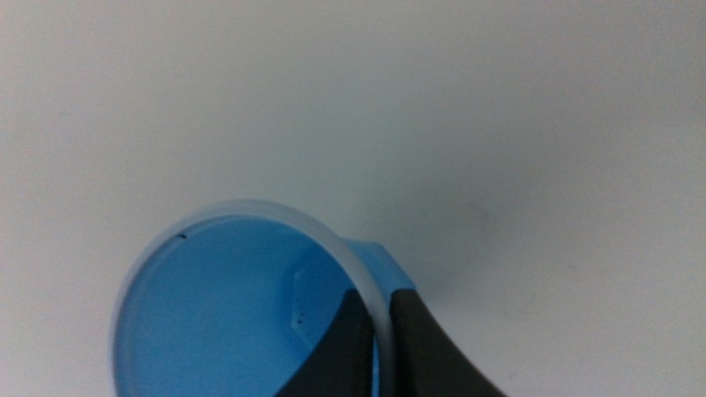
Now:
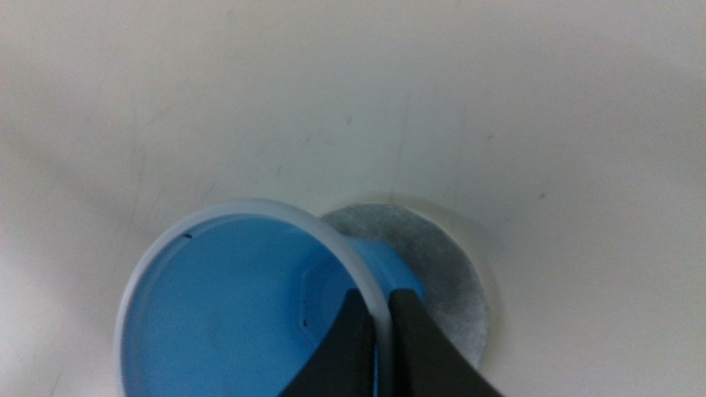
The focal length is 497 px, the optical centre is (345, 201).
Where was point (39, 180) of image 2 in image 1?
out of view
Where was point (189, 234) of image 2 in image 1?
moved
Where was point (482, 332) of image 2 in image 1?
out of view
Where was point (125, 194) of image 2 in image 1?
out of view
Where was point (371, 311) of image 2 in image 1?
on the gripper
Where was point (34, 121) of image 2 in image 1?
out of view
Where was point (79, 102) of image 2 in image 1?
out of view
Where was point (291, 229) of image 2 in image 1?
moved
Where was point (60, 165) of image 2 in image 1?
out of view
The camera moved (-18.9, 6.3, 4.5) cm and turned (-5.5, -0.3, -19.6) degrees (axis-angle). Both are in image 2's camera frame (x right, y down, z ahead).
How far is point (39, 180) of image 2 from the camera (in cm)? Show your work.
In image 1: out of view, so can't triangulate
Estimated depth ≈ 23.8 cm
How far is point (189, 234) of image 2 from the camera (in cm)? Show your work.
In image 1: it moved, so can't triangulate
Estimated depth ≈ 17.4 cm
